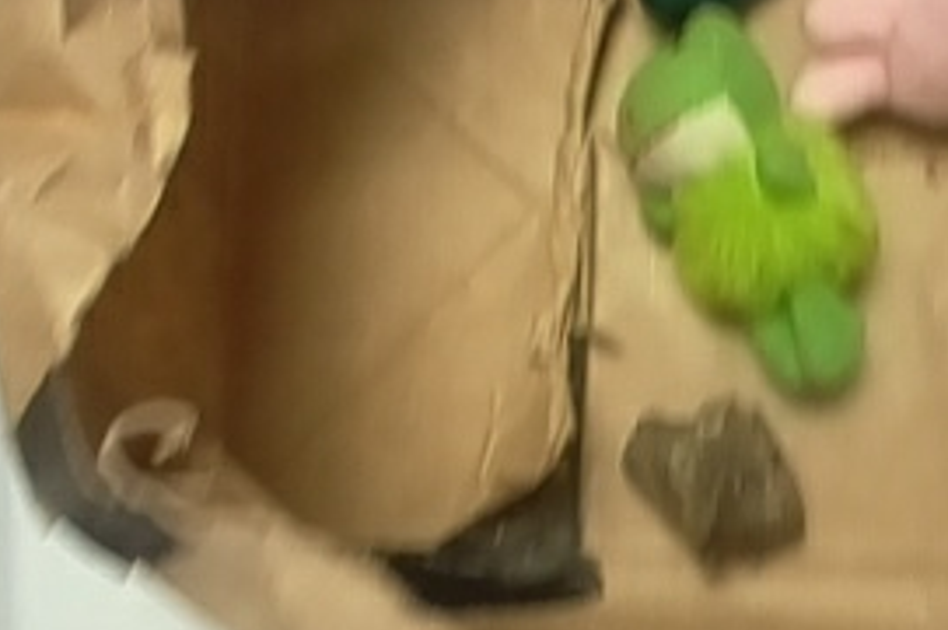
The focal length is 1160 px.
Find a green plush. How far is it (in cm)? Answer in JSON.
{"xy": [750, 190], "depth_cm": 22.9}
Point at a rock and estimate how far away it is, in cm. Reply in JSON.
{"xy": [711, 470], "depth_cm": 23.7}
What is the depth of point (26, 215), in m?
0.16
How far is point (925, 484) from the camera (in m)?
0.26
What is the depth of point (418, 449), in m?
0.26
